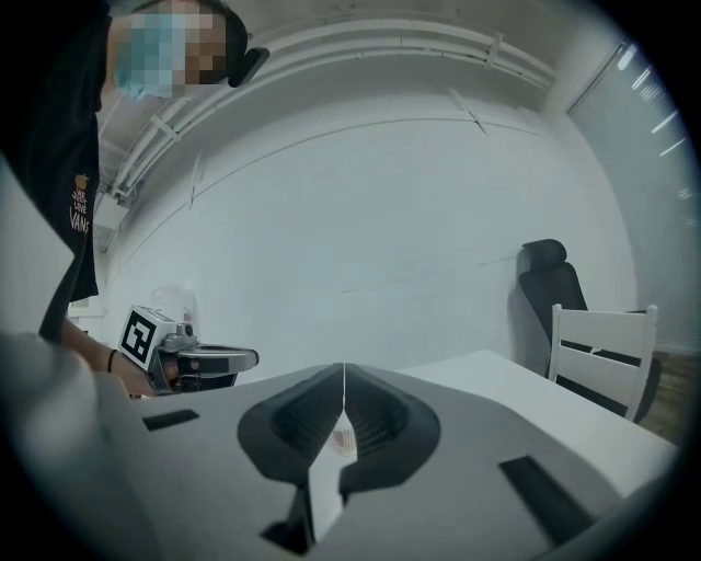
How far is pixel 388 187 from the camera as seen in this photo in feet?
2.687

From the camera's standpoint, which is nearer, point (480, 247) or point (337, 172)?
point (480, 247)

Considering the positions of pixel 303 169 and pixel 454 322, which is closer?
pixel 454 322

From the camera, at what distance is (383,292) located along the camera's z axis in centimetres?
78.3

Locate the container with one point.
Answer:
[176, 300]

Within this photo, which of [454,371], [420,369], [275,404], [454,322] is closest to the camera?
[275,404]

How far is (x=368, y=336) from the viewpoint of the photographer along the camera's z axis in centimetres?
77.8

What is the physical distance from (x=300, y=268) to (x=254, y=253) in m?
0.330

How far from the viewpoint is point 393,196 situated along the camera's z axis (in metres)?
0.811

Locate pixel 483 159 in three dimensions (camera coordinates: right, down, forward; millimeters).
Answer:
(870, -794, 739)

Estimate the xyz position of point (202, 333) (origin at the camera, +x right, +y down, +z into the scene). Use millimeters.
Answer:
(-1064, 372, 943)

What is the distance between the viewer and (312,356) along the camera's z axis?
81.1cm

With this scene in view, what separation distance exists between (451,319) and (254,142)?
73.41 inches

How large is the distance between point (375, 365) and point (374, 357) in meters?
0.041

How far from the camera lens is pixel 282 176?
36.55 inches

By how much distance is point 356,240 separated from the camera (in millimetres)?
822

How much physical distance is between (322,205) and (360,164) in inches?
13.47

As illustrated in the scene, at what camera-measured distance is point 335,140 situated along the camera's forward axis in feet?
2.940
